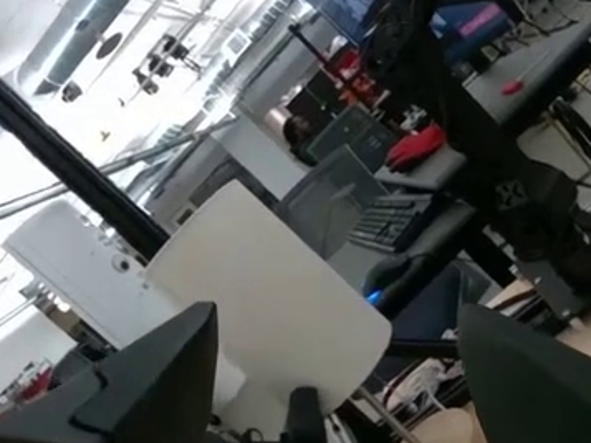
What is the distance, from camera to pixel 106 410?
0.062 m

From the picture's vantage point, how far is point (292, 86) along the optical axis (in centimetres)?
497.8

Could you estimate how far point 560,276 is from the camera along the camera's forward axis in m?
0.703

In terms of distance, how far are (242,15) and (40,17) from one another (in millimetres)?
1753

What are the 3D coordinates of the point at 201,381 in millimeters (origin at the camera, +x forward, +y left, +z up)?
(90, 16, -27)

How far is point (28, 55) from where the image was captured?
3701mm

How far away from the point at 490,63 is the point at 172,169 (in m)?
3.793

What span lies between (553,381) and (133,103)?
195.49 inches

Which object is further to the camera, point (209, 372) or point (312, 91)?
point (312, 91)

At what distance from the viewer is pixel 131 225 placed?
0.681 m

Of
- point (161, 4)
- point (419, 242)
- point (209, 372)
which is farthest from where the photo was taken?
point (161, 4)

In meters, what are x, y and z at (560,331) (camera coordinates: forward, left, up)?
(0.671, -0.331, -0.138)

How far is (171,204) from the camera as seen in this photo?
4.901 meters

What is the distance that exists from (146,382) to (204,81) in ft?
16.324

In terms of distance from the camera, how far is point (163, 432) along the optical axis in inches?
2.85

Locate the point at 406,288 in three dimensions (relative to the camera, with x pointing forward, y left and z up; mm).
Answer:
(1066, -219, -134)

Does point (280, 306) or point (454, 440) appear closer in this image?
point (280, 306)

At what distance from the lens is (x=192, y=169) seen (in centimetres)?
491.2

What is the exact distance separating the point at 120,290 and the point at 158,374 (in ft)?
14.743

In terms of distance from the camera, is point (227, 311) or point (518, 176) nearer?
point (227, 311)

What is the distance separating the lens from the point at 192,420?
8.7 cm

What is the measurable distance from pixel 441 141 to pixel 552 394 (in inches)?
47.65

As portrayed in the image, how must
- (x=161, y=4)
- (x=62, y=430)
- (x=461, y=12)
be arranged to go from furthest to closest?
(x=161, y=4) → (x=461, y=12) → (x=62, y=430)
